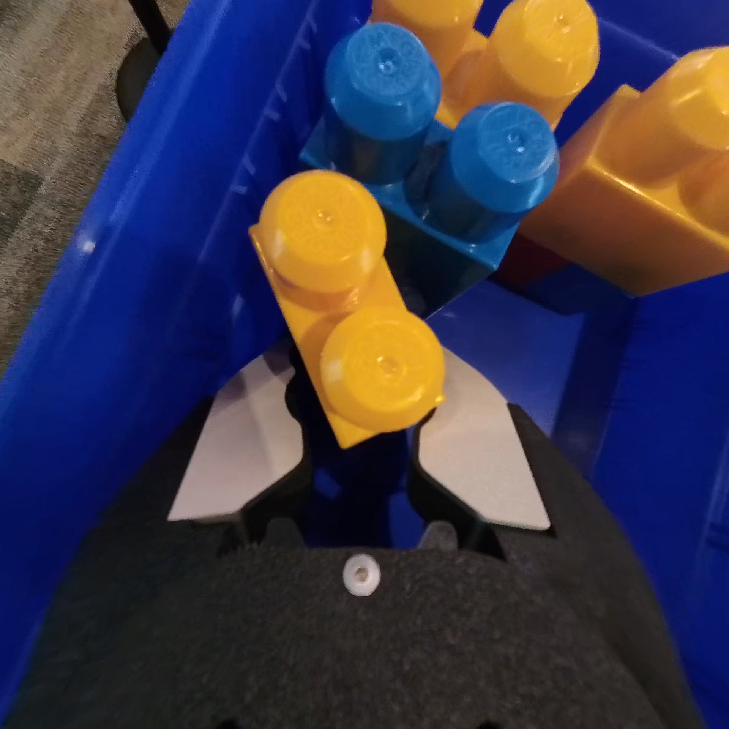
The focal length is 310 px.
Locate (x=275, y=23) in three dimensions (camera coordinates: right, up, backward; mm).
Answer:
(-22, 83, -74)

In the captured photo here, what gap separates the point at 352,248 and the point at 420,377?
1.18 inches

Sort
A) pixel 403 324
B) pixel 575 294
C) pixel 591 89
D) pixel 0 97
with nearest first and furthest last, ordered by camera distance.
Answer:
pixel 403 324, pixel 591 89, pixel 575 294, pixel 0 97

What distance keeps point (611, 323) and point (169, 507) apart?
217mm

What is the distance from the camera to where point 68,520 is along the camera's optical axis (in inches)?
2.73

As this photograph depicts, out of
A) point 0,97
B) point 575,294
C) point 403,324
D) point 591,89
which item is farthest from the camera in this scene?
point 0,97

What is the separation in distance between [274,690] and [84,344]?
6.5 centimetres

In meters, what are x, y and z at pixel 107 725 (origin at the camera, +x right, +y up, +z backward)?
(-0.030, -0.042, -0.036)

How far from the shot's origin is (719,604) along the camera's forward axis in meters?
0.108

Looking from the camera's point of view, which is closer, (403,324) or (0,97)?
(403,324)

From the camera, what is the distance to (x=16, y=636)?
2.65 inches

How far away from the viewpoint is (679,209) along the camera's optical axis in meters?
0.094

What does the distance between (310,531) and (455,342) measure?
0.121m

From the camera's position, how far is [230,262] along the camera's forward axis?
0.300 ft

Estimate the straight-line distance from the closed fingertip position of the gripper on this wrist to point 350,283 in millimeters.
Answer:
78

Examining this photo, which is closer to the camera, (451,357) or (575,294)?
(451,357)

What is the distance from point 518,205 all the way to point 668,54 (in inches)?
3.61

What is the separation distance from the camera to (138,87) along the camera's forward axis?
827mm

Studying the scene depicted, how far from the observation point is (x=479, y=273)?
0.304 ft

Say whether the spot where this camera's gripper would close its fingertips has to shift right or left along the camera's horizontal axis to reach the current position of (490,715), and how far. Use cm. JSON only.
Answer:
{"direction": "right", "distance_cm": 1.6}

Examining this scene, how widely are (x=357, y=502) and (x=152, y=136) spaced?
152mm

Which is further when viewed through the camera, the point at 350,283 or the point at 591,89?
the point at 591,89

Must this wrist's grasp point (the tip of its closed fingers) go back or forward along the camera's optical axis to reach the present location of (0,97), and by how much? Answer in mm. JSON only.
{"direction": "forward", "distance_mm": 720}

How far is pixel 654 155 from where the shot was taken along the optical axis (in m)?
0.084

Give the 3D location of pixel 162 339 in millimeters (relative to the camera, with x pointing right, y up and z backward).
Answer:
(-51, 6, -77)

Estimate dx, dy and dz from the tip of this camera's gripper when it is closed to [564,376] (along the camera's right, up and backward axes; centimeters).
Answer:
(11.1, -1.6, -2.5)

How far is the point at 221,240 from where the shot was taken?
8.4 cm
